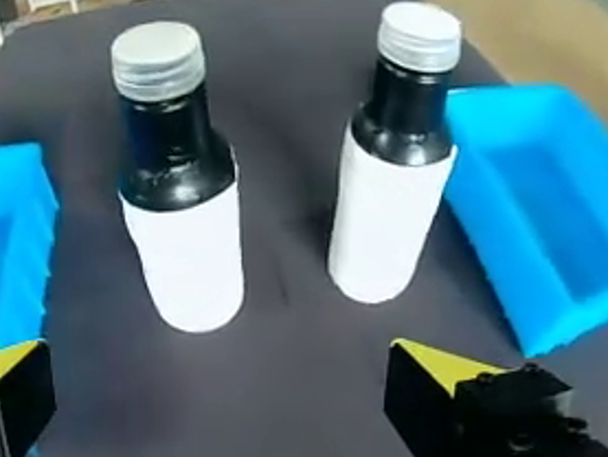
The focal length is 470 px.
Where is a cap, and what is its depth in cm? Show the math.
Position in the image: (156, 58)
Edge pixels: (112, 67), (203, 56)
Apparent span = sqrt((203 - 112)**2 + (67 - 56)**2) = 92 px
Real span ~ 3.8 cm
Distance = focal length * real span / apparent span = 470 * 3.8 / 92 = 19.4 cm
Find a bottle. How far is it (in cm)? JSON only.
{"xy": [400, 154], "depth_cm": 22.7}
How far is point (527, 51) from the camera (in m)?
2.109
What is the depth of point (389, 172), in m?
0.232
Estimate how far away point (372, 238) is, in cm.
27.2
